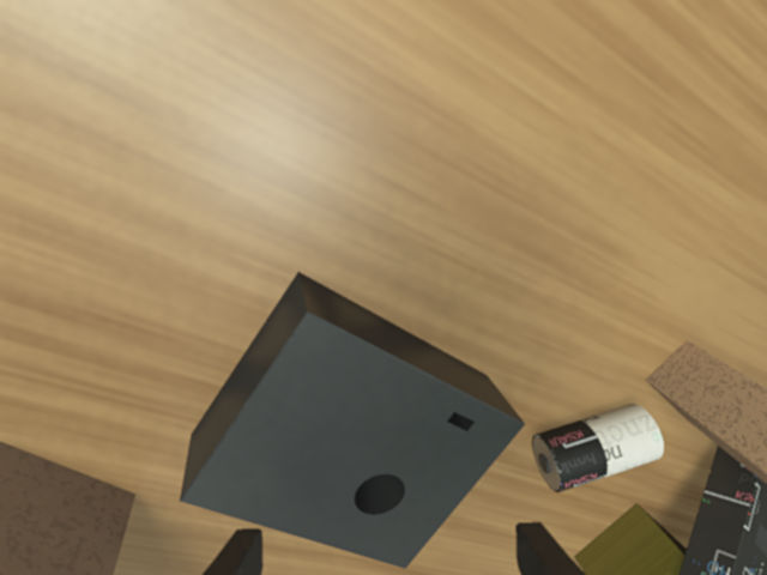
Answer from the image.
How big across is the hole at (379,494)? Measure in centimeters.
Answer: approximately 1.9 centimeters
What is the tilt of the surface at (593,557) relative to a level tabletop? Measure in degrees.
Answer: approximately 90°
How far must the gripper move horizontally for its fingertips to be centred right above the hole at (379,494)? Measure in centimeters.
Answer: approximately 3.0 centimeters
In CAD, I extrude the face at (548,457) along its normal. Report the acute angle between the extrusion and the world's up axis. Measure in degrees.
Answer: approximately 90°
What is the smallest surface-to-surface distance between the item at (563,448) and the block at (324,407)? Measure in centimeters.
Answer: approximately 3.7 centimeters
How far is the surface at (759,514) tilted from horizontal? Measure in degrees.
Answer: approximately 29°
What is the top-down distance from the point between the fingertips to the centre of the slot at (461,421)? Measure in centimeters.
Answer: approximately 3.7 centimeters
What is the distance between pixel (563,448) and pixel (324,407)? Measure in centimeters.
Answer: approximately 11.6 centimeters
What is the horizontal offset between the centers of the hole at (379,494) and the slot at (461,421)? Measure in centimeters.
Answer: approximately 4.0 centimeters
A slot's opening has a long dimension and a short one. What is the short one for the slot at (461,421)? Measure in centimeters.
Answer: approximately 0.5 centimeters
